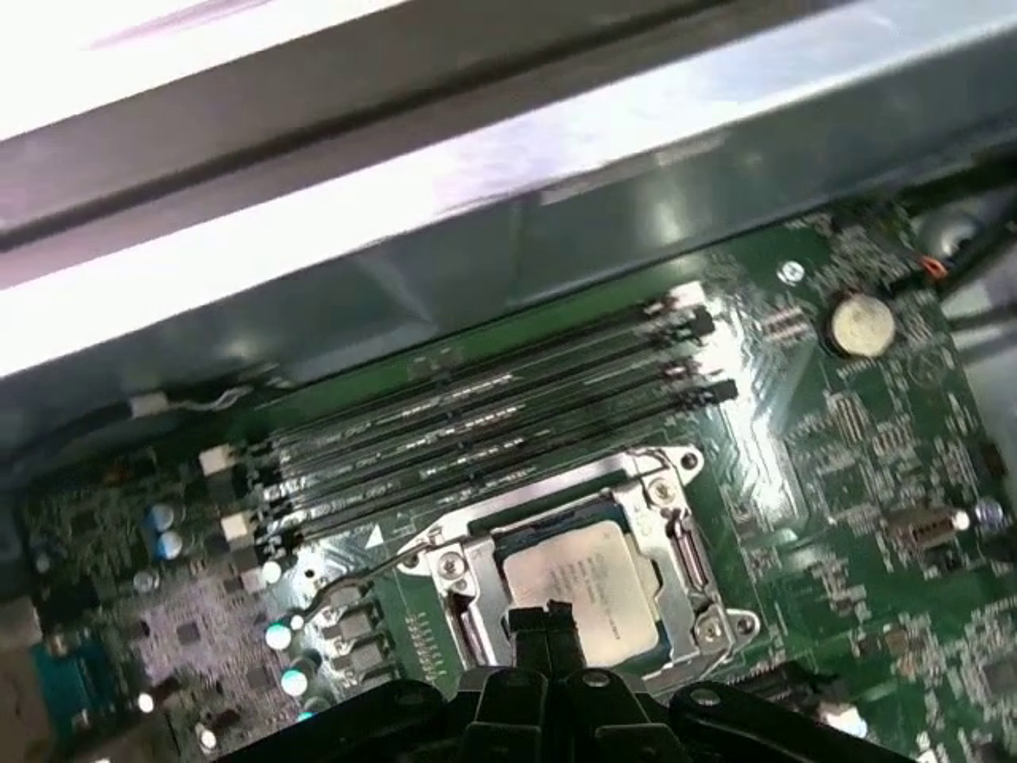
**Question:** Give me the width of the round coin battery at (862, 326), please. Measure in cm. Just the number.
**Answer:** 2.1

**Question:** Depth to the round coin battery at (862, 326), please. Measure in cm. Just the number.
**Answer:** 19.8

